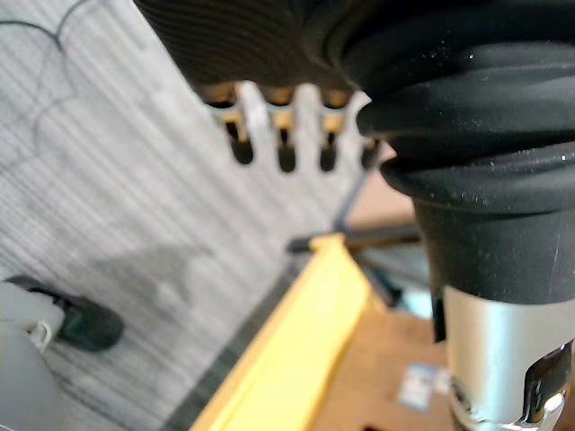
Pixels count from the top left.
* **real distance the spot at column 345, row 270 to the spot at column 356, row 335 (cm):** 12.8
* **distance camera to the spot at column 180, row 245 (cm):** 61.6
* **farthest of the spot at column 105, row 164 and the spot at column 27, row 224:** spot at column 105, row 164
* **real distance the spot at column 319, row 272 to the spot at column 180, row 245 (cm):** 32.3
* **dist the spot at column 105, row 164 to the spot at column 27, row 224 (cm):** 16.3
